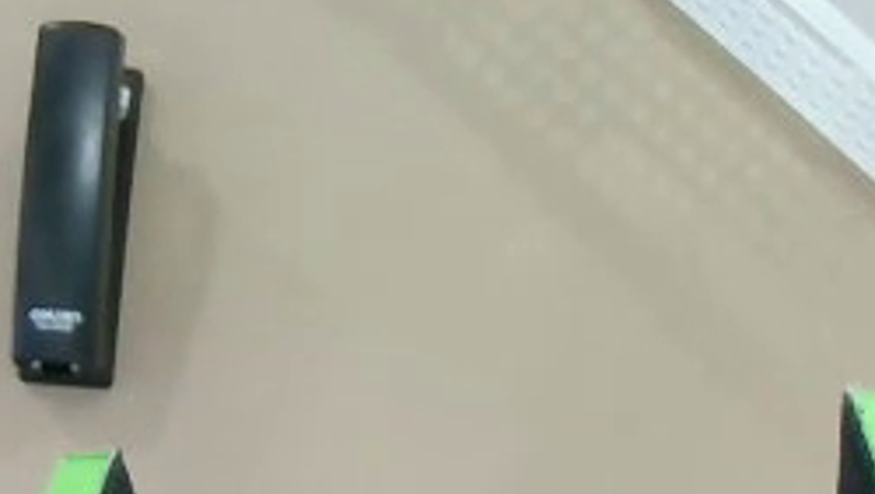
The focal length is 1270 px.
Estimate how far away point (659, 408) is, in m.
0.437
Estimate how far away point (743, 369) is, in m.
0.445
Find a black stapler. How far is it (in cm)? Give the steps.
Location: (82, 141)
Endpoints: (56, 384), (94, 25)
Apparent size = sqrt((94 - 56)^2 + (384 - 25)^2) = 361 px
Real size: about 11.8 cm
Distance = focal length * real size / apparent size = 1270 * 11.8 / 361 = 41.5 cm
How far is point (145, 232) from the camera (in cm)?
44.6
